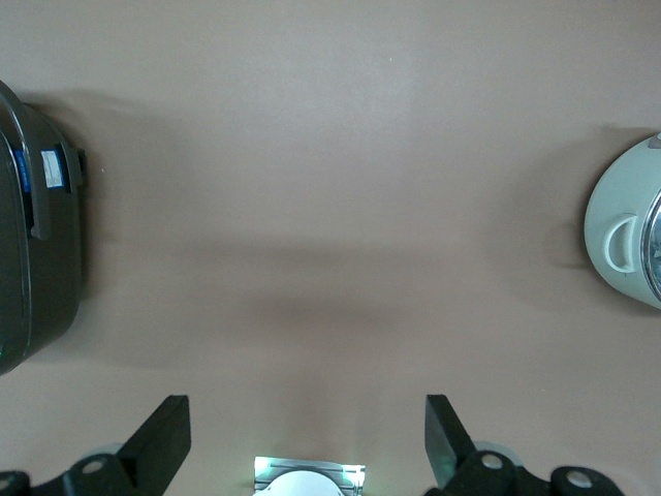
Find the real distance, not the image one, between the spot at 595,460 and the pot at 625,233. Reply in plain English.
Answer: ~452 mm
